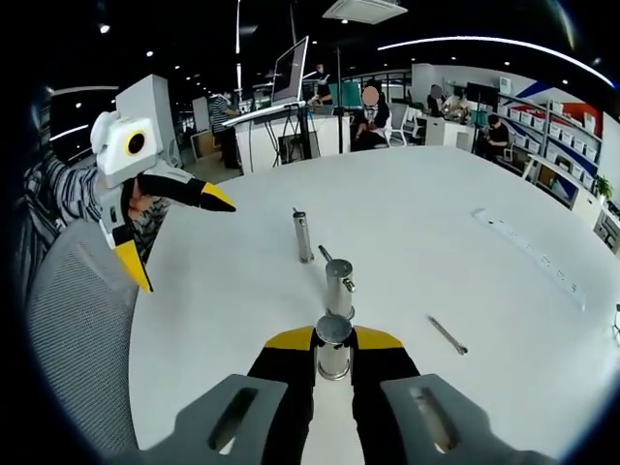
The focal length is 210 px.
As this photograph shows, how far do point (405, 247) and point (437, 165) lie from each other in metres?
0.444

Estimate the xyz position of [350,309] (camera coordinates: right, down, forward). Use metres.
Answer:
(0.024, 0.065, 0.170)

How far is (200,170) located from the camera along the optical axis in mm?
3430

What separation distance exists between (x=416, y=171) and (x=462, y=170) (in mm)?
212

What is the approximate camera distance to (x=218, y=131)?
9.102 ft

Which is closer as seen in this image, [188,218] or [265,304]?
[265,304]

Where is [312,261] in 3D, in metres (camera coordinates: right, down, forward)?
(-0.013, 0.030, 0.242)

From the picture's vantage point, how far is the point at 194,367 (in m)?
0.132

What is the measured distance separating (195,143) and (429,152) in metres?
5.004

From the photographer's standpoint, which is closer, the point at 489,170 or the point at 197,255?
the point at 197,255

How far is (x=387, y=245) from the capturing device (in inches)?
10.12

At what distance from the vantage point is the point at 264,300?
0.654 ft

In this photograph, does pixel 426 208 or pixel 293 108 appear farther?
pixel 293 108

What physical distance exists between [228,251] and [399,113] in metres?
2.554

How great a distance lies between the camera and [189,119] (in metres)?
3.406

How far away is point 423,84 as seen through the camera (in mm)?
3616

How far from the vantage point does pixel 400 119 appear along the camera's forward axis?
6.738ft

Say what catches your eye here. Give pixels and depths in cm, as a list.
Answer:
- loose cotter pin (447,336): 14.7 cm
